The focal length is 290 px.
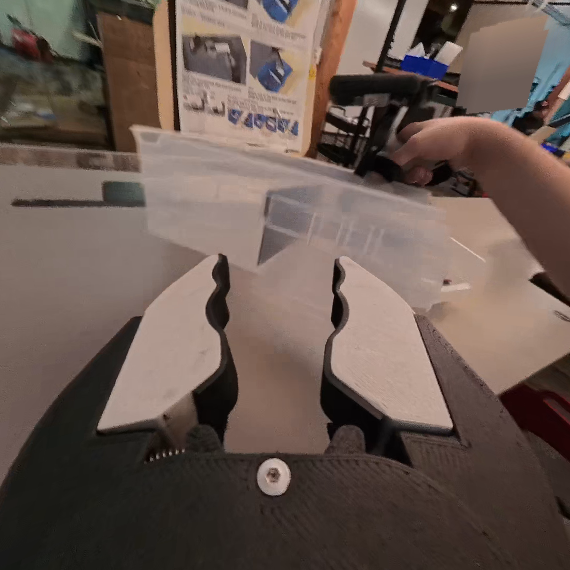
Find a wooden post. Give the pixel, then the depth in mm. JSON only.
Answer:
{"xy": [340, 28], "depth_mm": 2616}

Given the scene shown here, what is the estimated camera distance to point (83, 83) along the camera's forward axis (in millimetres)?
4127

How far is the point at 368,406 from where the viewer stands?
66mm

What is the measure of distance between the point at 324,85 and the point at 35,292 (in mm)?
3330

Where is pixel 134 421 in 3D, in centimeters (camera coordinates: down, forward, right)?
(3.0, 6.3, -3.3)

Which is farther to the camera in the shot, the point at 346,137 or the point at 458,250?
the point at 346,137

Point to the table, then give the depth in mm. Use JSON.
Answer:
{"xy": [33, 268], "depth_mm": 397}

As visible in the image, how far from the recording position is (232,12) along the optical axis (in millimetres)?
515

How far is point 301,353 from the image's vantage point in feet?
1.313

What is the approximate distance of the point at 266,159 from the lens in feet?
1.465

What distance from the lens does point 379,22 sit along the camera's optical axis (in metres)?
4.534

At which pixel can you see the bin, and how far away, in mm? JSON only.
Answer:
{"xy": [310, 206], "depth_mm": 225}

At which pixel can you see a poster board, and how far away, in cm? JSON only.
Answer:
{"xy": [244, 28], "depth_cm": 53.4}

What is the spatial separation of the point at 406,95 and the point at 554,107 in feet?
21.607

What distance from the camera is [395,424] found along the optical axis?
6.3 cm

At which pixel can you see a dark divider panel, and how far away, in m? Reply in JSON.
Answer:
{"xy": [281, 224], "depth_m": 0.241}

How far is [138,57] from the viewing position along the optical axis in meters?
2.191

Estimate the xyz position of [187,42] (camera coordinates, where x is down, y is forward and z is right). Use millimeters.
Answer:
(-435, 501, -176)

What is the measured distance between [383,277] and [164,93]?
0.539 m

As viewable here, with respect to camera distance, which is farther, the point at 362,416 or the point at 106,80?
the point at 106,80

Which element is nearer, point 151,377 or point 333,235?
point 151,377

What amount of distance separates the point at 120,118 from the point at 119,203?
8.054ft
